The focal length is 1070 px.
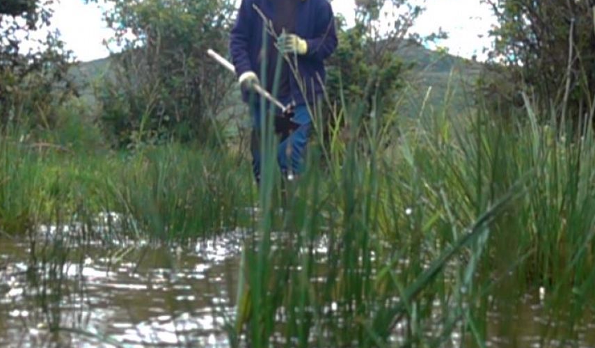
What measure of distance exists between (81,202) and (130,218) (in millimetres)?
250

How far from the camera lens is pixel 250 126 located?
475 cm

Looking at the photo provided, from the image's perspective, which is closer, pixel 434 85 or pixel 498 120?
pixel 498 120

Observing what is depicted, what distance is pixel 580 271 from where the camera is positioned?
8.78 ft

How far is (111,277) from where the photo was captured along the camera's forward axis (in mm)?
3662

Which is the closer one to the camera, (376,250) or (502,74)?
(376,250)

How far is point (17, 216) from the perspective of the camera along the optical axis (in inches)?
204

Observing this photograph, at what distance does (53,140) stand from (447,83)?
15.5 feet

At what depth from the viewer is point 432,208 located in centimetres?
360

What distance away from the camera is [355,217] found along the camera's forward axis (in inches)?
94.1

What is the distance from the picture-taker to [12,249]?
4513 millimetres

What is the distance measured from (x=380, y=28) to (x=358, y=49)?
1058 millimetres

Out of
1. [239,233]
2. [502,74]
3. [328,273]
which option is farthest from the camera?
[502,74]

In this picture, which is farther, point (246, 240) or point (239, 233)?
point (239, 233)

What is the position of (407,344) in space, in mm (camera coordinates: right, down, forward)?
(219, 340, 2134)

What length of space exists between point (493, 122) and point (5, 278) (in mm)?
1662

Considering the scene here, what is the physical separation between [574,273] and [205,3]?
13581 millimetres

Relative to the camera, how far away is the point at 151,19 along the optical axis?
15.7 metres

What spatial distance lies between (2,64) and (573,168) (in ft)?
25.7

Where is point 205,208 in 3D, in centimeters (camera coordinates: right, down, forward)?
(-42, 16, 488)

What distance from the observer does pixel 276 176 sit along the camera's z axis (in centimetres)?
261

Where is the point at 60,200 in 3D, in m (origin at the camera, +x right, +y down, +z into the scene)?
(-1.09, 0.12, 4.92)

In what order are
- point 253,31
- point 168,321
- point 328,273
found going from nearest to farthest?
point 328,273 → point 168,321 → point 253,31
